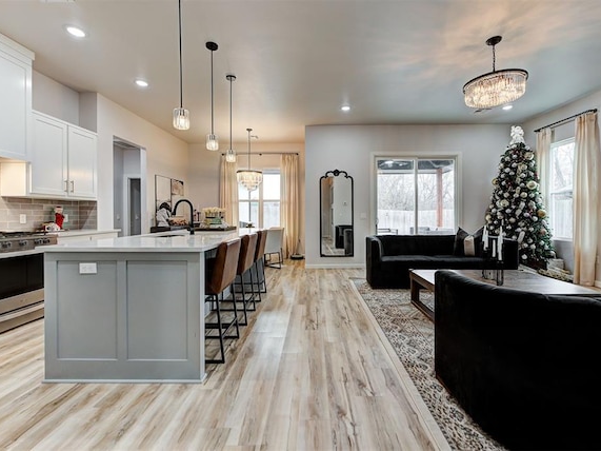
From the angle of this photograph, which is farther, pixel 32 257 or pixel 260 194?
pixel 260 194

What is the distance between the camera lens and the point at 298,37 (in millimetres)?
3233

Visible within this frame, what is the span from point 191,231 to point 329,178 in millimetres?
3662

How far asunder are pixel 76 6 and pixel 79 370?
3.12 meters

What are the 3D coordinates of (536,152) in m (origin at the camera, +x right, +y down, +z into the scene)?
(4.66, -1.45, 5.75)

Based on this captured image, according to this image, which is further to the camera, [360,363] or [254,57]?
[254,57]

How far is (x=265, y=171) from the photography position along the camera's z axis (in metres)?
8.38

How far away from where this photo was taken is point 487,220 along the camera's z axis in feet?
19.1

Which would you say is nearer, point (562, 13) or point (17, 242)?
point (562, 13)

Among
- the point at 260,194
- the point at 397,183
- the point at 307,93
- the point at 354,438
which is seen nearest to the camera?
the point at 354,438

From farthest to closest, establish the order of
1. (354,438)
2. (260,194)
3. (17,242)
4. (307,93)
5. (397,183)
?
(260,194), (397,183), (307,93), (17,242), (354,438)

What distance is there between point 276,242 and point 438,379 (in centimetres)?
504

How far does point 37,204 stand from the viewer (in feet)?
13.7

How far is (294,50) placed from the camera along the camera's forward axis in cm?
349

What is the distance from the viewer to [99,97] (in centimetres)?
487

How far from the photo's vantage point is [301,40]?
3.29 meters

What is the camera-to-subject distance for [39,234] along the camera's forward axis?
3.52 meters

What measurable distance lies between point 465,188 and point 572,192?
1801mm

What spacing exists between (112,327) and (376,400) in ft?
6.10

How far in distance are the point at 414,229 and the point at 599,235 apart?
3.00 metres

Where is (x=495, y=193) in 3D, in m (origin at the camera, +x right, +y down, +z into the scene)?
(3.83, -0.63, 5.75)

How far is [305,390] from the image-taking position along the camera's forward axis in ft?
6.59

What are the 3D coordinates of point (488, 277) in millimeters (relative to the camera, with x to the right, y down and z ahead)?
(1911, 527, 2967)
